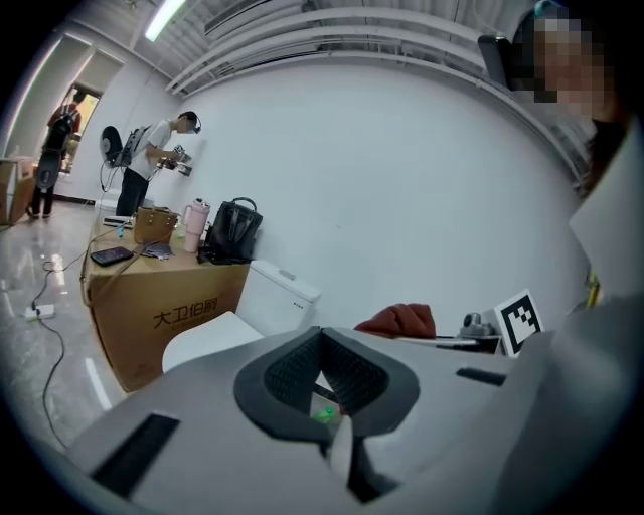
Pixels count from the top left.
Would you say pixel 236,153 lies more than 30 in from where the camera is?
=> Yes.
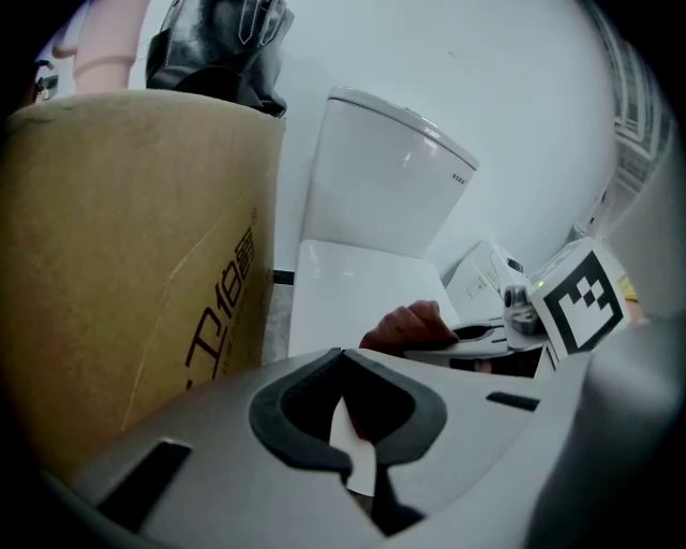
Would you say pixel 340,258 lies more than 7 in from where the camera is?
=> Yes.
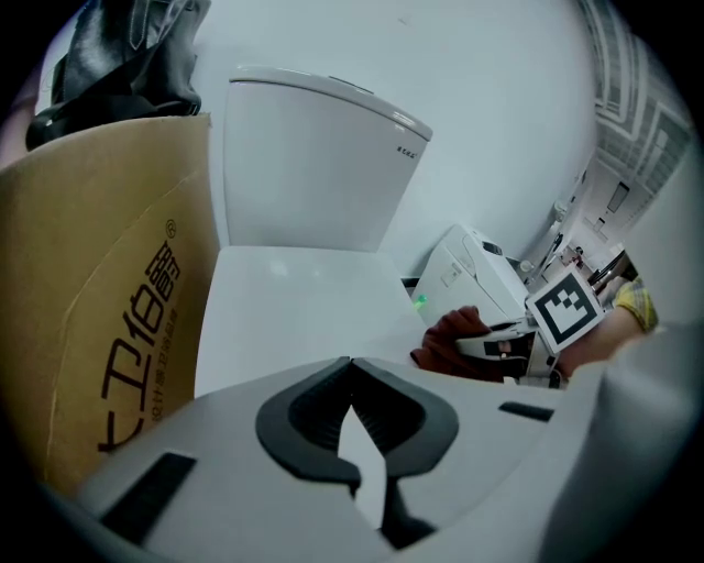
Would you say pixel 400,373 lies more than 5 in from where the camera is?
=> No.
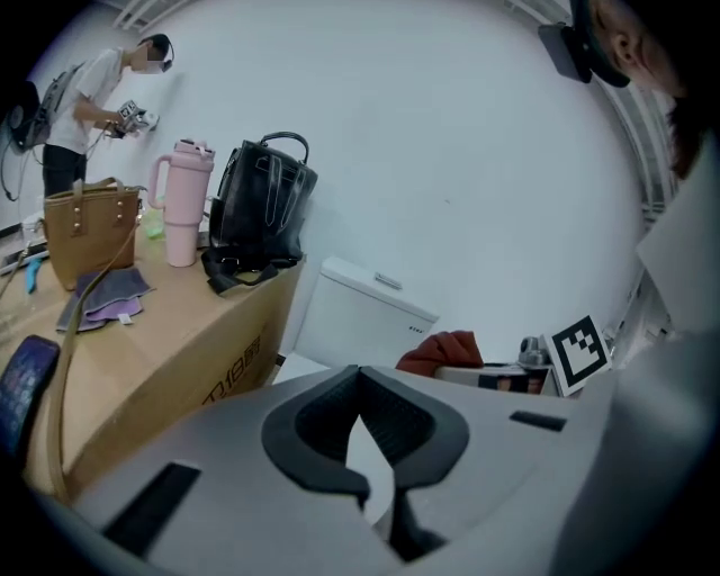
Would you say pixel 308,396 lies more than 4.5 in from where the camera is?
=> No.
